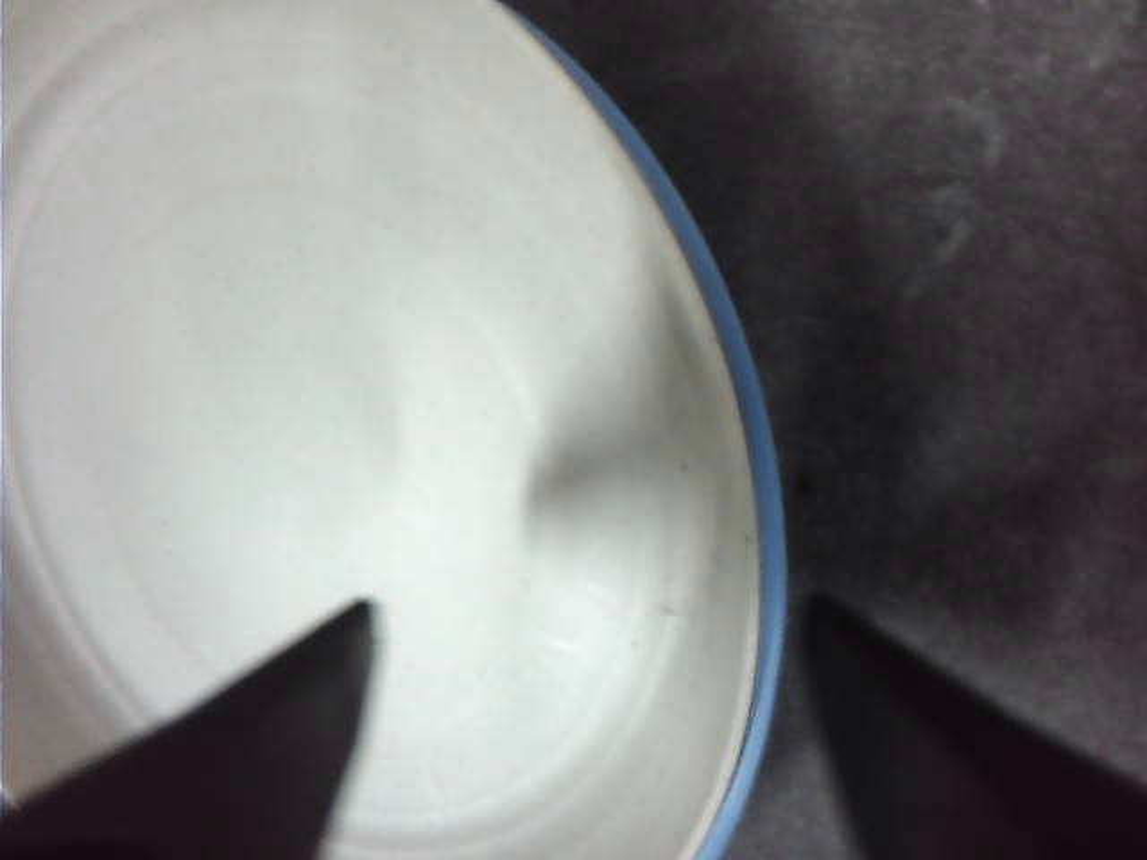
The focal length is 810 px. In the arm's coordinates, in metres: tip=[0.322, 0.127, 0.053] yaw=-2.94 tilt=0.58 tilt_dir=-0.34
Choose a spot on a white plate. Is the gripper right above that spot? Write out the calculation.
White plate: pixel (361, 326)
Where the gripper would land: (641, 593)
Error right in the image ~ -0.058 m
Error up in the image ~ 0.046 m
Image right, in the arm's axes = (cos(yaw), sin(yaw)) = (cos(-2.94), sin(-2.94)) = (-0.980, -0.200)
Image up, in the arm's axes = (-sin(yaw), cos(yaw)) = (0.200, -0.980)
Move = error right * image right + error up * image up = -0.058 * (-0.980, -0.200) + 0.046 * (0.200, -0.980) = (0.066, -0.033) m
Target = tip + move = (0.322, 0.127) + (0.066, -0.033) = (0.388, 0.094) m
Distance to move = sqrt(0.066**2 + (-0.033)**2) = 0.074 m
Lined up (within 0.02 m)? 0.074 >= 0.02, so no
